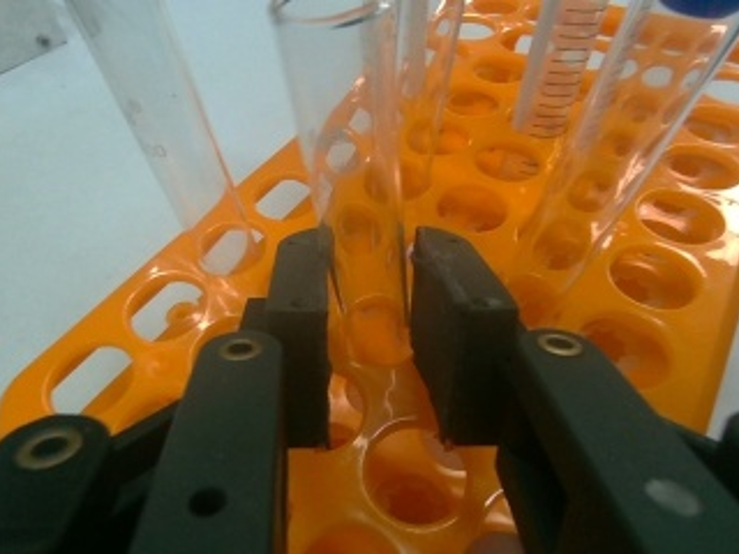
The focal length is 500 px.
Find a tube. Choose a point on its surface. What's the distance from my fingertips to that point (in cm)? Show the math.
Where the fingertips would meet: pixel (374, 306), depth ≈ 11.2 cm
Tube: pixel (125, 26), depth ≈ 8.1 cm
Ahead = object depth − fingertip depth = 8.1 − 11.2 = -3.1 cm
Right of the fingertips ≈ -4.3 cm
Down from the fingertips ≈ -4.7 cm
Total distance = √(ahead² + right² + down²) = √((-3.1)² + (-4.3)² + (-4.7)²) = 7.1 cm
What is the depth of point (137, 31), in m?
0.08
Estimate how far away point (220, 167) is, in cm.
11.1
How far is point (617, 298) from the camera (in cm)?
10.9
